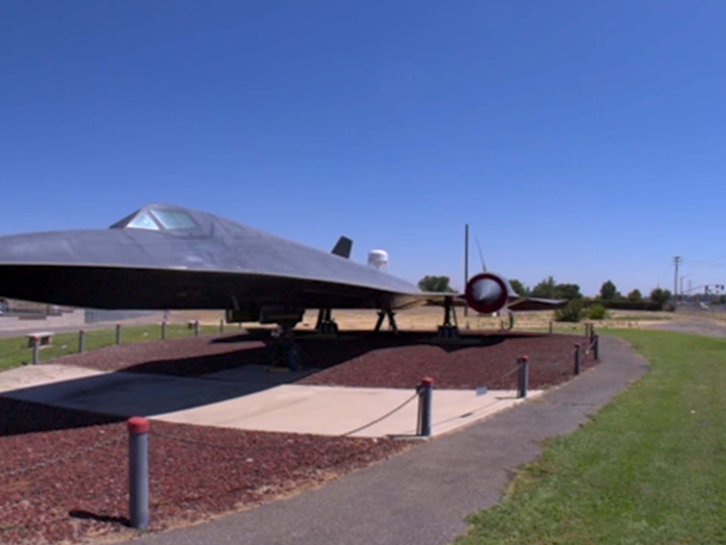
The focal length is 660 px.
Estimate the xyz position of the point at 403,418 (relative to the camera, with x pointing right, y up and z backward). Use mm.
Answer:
(540, -2101, -9688)

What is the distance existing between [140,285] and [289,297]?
4824 mm

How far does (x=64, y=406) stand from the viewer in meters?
10.4

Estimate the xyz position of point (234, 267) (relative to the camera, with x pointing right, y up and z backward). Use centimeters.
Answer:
(-215, 7, -1079)

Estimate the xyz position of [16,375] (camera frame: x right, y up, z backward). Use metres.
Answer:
(-7.48, -2.24, -13.60)

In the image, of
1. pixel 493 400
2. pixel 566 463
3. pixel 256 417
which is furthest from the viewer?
pixel 493 400

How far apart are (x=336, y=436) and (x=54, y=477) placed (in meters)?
3.38

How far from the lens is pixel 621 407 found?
406 inches

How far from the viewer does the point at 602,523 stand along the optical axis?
16.0 feet

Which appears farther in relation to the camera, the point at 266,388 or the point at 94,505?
the point at 266,388

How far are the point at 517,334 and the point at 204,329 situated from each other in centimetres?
1366

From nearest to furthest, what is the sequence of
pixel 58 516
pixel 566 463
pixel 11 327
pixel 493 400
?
pixel 58 516 < pixel 566 463 < pixel 493 400 < pixel 11 327

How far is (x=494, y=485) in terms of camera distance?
592cm

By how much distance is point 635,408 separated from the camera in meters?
10.2

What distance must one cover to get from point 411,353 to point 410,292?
4.17 metres

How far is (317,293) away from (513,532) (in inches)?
416

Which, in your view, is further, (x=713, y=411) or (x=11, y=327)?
(x=11, y=327)

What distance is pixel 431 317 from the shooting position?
160ft

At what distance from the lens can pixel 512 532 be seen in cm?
467

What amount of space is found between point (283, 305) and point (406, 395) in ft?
12.1

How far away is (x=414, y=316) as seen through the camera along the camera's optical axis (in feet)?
163

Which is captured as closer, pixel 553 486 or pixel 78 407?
pixel 553 486

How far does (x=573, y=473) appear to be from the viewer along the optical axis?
20.7 ft
